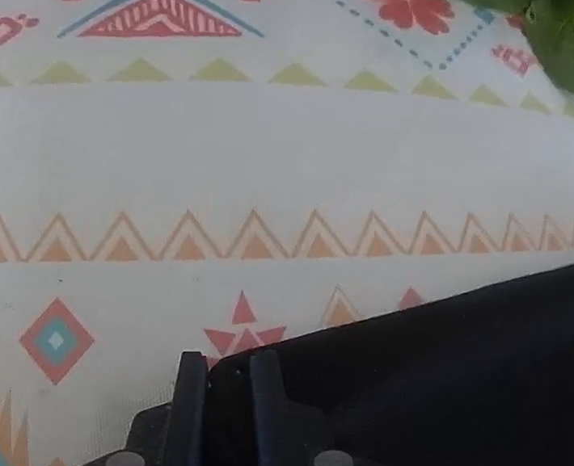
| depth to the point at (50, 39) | 18 cm. |
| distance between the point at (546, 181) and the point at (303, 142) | 12 cm. |
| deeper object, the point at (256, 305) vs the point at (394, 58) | The point at (394, 58). |
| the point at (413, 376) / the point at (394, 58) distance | 14 cm. |
